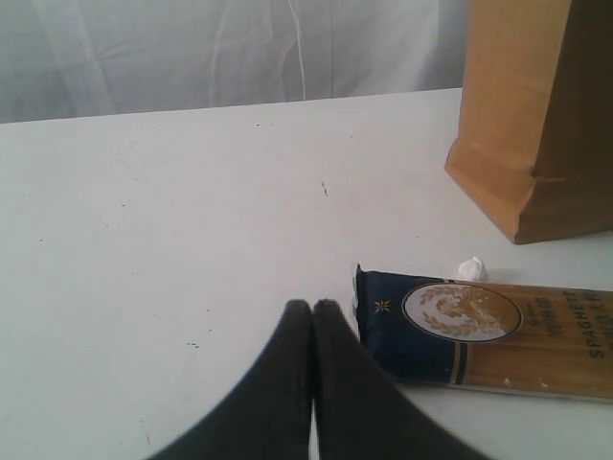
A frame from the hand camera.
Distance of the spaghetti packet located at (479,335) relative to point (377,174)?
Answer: 26.3 cm.
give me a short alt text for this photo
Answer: A dark gripper reaches over a white surface near a navy and brown spaghetti packet and a brown cardboard object.
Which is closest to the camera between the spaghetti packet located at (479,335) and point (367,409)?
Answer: Point (367,409).
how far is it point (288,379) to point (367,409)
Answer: 1.5 cm.
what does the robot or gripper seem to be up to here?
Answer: probably picking up or moving a packet
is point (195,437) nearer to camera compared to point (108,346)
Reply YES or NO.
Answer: YES.
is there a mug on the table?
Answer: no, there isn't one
